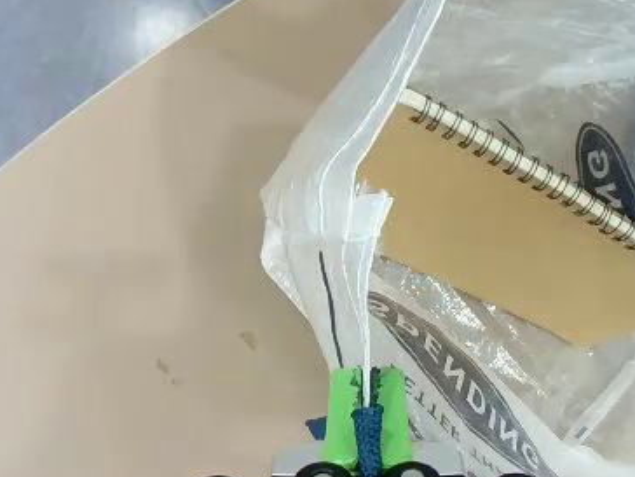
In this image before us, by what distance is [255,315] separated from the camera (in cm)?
40.1

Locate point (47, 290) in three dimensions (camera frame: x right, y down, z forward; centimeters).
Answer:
(-17.8, 3.5, 39.1)

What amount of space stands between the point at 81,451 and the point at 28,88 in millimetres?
1077

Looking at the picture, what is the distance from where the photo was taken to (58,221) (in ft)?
1.292

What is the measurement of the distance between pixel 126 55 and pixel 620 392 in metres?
1.184

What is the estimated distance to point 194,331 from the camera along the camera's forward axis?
1.306ft

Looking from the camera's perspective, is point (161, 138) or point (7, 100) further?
point (7, 100)

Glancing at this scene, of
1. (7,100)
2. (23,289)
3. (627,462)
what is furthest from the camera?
(7,100)

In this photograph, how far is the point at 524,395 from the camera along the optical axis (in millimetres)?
371

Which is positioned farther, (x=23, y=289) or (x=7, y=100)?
(x=7, y=100)

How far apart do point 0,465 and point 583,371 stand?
39.4 centimetres

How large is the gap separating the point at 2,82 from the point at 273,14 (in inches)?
42.41

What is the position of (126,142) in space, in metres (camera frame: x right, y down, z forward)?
(-0.126, -0.062, 0.400)

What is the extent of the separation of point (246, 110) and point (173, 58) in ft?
0.204

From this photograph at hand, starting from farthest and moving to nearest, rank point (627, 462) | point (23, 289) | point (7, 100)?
point (7, 100)
point (23, 289)
point (627, 462)

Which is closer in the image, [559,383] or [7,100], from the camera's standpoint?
[559,383]

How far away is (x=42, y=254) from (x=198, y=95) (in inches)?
5.76

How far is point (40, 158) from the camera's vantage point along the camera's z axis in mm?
395

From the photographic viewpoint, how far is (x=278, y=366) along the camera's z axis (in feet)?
1.316

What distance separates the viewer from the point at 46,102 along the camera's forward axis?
1.246 m

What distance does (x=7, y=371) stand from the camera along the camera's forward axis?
386 mm

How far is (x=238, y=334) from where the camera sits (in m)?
0.400

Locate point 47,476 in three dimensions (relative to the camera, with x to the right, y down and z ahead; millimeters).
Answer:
(-186, 160, 385)
